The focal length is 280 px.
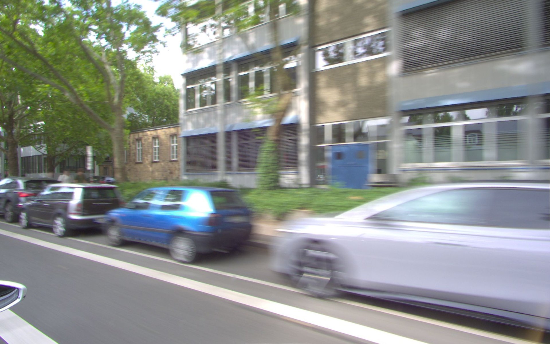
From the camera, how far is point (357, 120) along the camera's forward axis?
42.8ft

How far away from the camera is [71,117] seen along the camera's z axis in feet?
74.0

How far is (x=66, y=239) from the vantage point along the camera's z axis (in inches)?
287

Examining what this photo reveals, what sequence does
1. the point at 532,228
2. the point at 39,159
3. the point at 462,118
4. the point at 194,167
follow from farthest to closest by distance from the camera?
1. the point at 39,159
2. the point at 194,167
3. the point at 462,118
4. the point at 532,228

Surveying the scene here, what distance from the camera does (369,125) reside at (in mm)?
14377

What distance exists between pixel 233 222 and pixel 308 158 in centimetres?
888

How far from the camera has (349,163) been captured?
1327 centimetres

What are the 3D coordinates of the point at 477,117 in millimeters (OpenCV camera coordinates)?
(8669, -2474, 12064)

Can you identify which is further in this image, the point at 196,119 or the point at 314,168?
the point at 196,119

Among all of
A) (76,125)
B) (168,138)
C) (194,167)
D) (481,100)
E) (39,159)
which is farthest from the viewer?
(39,159)

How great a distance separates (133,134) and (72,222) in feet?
117

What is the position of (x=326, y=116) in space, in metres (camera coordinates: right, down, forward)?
(2.50, -2.86, 13.80)

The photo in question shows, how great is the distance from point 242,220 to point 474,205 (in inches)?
156

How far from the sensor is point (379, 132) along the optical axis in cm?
1622

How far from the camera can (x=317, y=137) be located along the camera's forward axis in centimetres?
1497

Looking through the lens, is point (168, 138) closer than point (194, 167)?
No

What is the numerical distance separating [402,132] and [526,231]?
379 inches

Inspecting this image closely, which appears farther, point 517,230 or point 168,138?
point 168,138

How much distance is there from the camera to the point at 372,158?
12701 millimetres

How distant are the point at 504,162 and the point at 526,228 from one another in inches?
360

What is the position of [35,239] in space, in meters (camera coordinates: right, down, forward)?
(-6.24, 1.55, 7.32)

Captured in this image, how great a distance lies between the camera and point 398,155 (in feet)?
37.9

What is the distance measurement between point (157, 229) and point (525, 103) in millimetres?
12118
